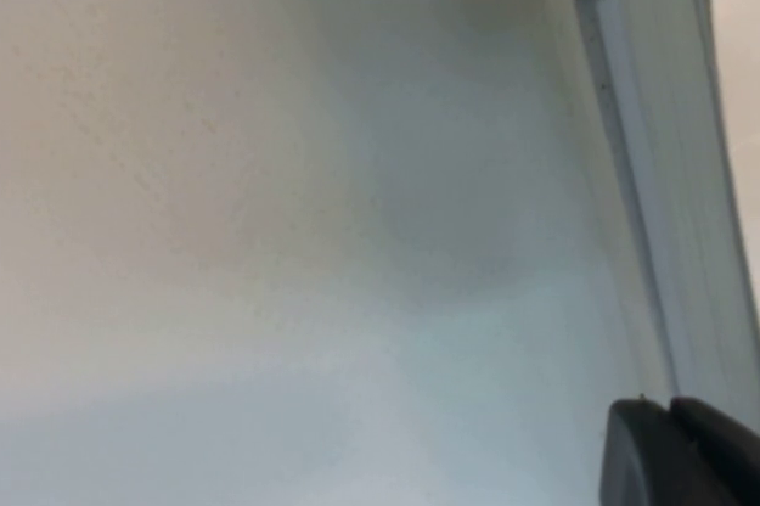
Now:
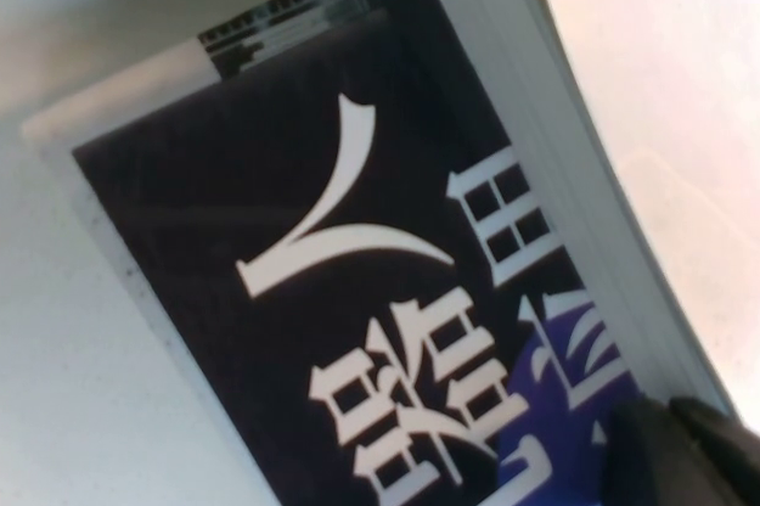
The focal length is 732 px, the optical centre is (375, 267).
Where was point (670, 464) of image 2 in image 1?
on the gripper
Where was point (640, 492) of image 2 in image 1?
on the gripper
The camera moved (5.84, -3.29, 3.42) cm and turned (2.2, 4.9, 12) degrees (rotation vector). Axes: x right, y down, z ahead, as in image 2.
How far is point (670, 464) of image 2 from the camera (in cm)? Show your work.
In image 1: it moves with the camera, so can't triangulate
Depth by eye ≈ 9.0 cm
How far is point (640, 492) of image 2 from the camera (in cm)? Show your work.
In image 1: it moves with the camera, so can't triangulate
Depth by eye ≈ 9.6 cm
